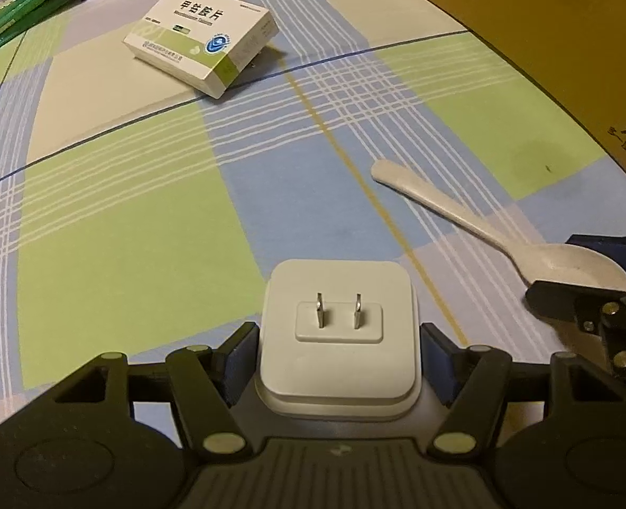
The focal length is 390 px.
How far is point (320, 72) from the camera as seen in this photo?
0.885ft

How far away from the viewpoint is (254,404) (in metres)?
0.151

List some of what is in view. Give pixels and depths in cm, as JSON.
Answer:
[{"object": "plug", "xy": [338, 330], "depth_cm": 13.3}]

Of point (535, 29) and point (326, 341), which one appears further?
point (535, 29)

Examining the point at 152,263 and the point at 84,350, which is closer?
the point at 84,350

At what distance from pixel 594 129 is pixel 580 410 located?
258 millimetres

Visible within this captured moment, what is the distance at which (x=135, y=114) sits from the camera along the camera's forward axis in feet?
0.841

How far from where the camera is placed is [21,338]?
0.174 meters

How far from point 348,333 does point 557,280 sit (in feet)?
0.370

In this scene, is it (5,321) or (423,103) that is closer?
(5,321)

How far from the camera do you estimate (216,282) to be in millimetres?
189

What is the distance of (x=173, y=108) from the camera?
25.6cm

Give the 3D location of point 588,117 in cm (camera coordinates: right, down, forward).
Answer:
(20.3, -10.0, 22.7)

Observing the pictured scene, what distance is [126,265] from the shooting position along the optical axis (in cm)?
19.6

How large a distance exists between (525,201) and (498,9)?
0.181m

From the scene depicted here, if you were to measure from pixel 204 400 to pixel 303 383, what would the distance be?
54 mm

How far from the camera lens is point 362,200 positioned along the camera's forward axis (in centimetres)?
21.0

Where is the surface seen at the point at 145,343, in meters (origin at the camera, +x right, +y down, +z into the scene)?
(-0.080, 0.043, 0.174)
